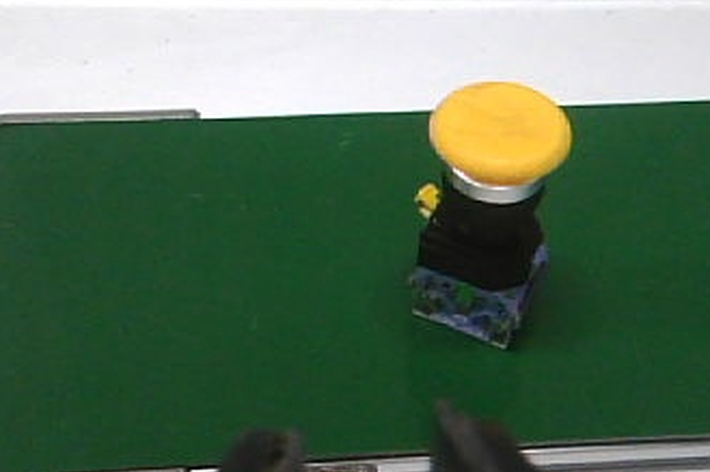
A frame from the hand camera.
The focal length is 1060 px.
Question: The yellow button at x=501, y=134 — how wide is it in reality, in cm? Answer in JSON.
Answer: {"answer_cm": 3.7}

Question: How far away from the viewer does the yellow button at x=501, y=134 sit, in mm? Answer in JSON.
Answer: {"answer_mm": 282}

